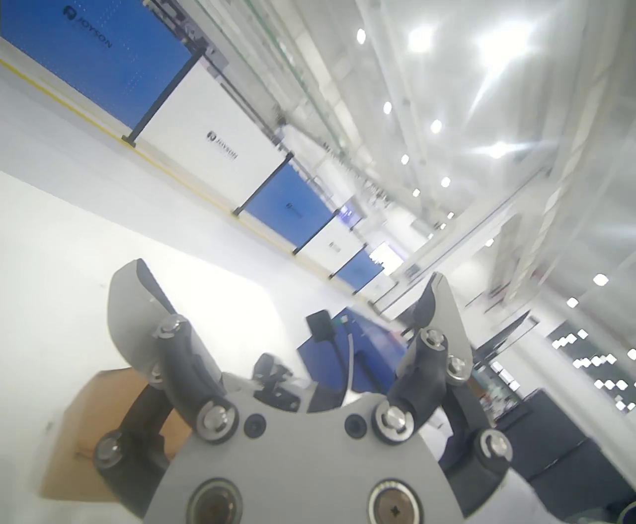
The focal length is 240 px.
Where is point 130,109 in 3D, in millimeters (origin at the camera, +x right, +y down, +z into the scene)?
(-1757, -1504, 2213)

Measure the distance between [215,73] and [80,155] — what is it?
1.476m

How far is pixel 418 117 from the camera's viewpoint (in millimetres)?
4750

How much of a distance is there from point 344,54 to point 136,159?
465.7cm

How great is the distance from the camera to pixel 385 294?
6261 millimetres

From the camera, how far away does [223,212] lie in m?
3.178

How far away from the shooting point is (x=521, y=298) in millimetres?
6389

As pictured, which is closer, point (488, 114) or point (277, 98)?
point (488, 114)

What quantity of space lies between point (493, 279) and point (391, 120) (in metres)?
5.030

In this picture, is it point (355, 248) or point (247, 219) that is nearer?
point (247, 219)

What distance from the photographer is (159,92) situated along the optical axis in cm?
220.1

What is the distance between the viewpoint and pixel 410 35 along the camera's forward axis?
3584mm

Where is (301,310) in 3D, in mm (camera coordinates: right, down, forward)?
(-79, 577, 2810)

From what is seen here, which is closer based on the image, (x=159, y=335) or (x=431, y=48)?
(x=159, y=335)

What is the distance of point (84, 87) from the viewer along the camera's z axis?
1962mm

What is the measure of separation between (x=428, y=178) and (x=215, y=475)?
6.813 metres

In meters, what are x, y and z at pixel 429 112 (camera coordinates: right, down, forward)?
(2.406, -2.980, 4.585)

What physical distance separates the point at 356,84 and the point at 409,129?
158.1cm

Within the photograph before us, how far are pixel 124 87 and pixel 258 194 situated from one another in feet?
5.858

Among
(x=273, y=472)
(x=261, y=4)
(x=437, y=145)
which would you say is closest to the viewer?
(x=273, y=472)

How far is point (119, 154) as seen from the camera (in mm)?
2104

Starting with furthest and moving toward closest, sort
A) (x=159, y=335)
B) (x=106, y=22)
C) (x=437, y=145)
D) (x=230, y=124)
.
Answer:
(x=437, y=145) → (x=230, y=124) → (x=106, y=22) → (x=159, y=335)

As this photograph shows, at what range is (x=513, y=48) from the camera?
10.296 ft
